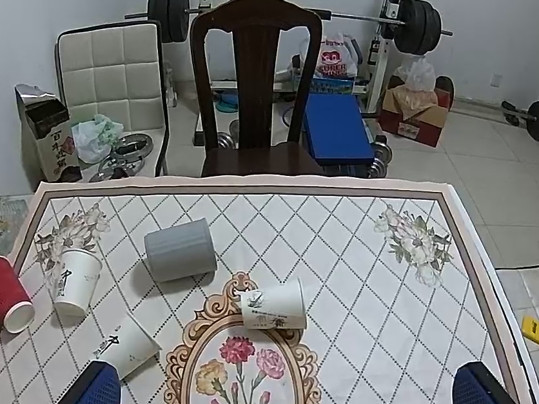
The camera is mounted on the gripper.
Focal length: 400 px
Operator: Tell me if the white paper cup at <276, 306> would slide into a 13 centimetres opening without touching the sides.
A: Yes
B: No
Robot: A
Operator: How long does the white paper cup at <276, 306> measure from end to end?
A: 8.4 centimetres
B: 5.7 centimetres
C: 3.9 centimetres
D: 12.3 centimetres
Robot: A
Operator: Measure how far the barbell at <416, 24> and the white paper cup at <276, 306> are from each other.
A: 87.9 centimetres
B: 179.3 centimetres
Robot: B
